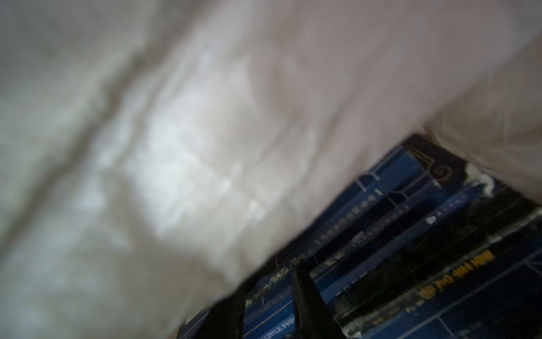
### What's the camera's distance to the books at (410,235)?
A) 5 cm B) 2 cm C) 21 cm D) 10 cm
D) 10 cm

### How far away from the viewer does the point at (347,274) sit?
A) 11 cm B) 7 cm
A) 11 cm

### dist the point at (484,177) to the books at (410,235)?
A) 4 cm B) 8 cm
A) 4 cm

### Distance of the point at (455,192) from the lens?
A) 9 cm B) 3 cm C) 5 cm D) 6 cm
A) 9 cm

